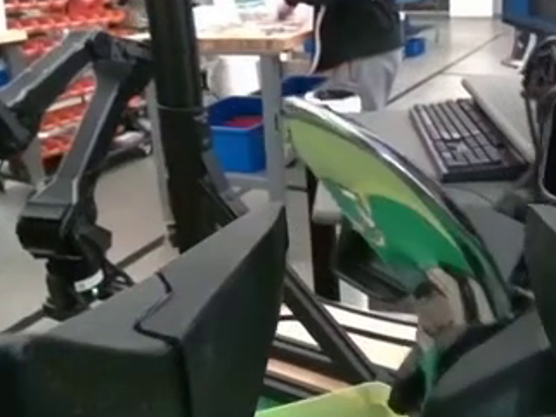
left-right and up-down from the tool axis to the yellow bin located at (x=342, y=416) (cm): left: 1.9 / down: 34.2
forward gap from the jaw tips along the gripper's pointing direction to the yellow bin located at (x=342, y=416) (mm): 268
